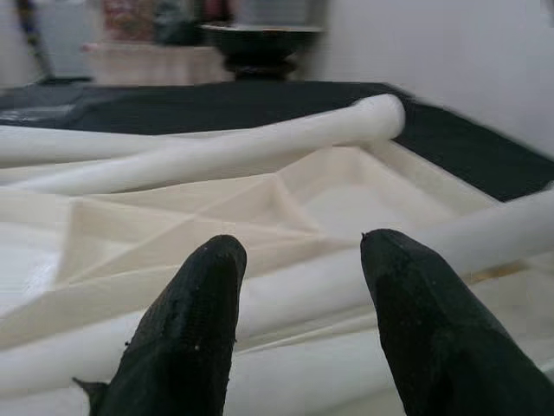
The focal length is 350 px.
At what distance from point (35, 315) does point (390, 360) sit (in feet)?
0.560

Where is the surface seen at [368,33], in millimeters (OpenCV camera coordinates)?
(225, -443, 893)

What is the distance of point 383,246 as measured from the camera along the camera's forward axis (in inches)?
3.51

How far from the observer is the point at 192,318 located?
66 millimetres

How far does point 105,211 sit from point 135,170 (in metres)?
0.057

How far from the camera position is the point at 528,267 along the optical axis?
213mm

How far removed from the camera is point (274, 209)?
293 mm

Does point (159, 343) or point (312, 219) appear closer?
point (159, 343)

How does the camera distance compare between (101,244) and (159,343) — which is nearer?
(159,343)

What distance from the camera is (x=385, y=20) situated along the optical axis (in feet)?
2.730

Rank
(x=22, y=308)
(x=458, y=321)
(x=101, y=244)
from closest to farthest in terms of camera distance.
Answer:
(x=458, y=321)
(x=22, y=308)
(x=101, y=244)

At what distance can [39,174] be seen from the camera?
0.291 m

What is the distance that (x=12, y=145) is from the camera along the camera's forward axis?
0.308 metres

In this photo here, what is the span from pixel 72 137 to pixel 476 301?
358mm

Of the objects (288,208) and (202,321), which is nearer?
(202,321)

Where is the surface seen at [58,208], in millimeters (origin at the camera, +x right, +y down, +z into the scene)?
(-166, 1, 263)

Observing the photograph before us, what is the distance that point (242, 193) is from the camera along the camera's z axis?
300 millimetres

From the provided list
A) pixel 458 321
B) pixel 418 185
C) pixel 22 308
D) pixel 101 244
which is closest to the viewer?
pixel 458 321

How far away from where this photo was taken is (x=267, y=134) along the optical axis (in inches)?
13.66

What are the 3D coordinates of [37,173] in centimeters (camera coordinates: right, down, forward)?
(-20.2, -2.8, 29.2)

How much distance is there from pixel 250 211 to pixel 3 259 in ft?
0.554

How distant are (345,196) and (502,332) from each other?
270mm

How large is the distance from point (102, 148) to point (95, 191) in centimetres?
5.6
